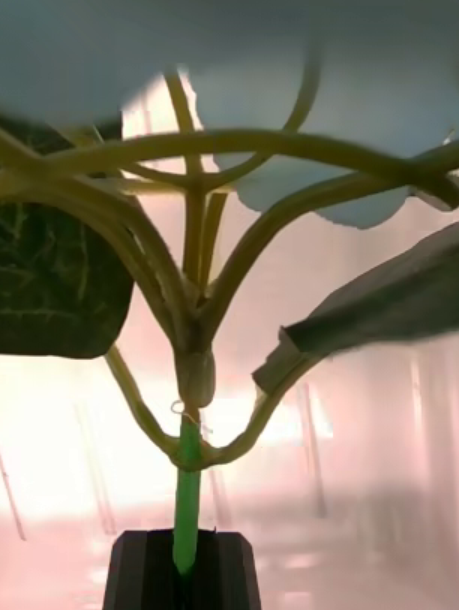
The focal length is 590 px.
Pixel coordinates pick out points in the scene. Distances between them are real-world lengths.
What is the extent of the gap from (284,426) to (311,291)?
0.069 m

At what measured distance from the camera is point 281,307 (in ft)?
0.888

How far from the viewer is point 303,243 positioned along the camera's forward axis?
262 millimetres

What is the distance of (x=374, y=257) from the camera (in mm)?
266

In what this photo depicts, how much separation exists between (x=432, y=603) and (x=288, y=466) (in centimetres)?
9.3

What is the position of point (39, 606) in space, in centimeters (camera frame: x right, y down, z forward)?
(-10.0, 15.8, 31.5)

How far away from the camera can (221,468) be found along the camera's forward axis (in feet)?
0.980

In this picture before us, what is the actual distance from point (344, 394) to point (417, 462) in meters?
0.052

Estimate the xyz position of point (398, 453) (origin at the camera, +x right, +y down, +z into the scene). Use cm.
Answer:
(8.2, 7.2, 30.2)

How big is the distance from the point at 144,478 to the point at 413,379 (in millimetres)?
140

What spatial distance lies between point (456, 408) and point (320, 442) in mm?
67

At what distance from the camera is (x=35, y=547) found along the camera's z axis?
0.317 m

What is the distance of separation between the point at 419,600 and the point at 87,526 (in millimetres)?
166

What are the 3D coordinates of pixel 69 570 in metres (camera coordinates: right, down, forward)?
(-0.085, 0.141, 0.319)

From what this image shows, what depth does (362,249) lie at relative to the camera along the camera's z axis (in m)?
0.265

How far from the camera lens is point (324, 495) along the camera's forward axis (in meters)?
0.306

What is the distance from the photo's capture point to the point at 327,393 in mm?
291

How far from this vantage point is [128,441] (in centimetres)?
29.5
